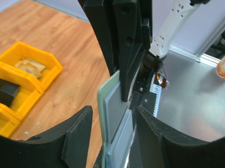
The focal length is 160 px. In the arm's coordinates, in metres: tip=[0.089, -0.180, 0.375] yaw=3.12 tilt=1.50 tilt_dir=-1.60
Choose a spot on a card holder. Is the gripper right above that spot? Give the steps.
Card holder: at (116, 108)
Where the gripper would land: (111, 108)
Offset right in the picture ≈ 0.009 m
Offset up in the picture ≈ 0.014 m
Picture right, in the arm's axes = (cos(yaw), sin(yaw)) = (cos(3.12), sin(3.12)) = (-1.000, 0.022)
Picture up, in the arm's axes = (-sin(yaw), cos(yaw)) = (-0.022, -1.000)
Move = offset right × picture right + offset up × picture up = 0.009 × (-1.000, 0.022) + 0.014 × (-0.022, -1.000) = (-0.009, -0.014) m
Goal = tip + move = (0.089, -0.180) + (-0.009, -0.014) = (0.080, -0.194) m
Length of the move = √((-0.009)² + (-0.014)²) = 0.017 m
Lined up (within 0.02 m)? 0.017 < 0.02, so yes
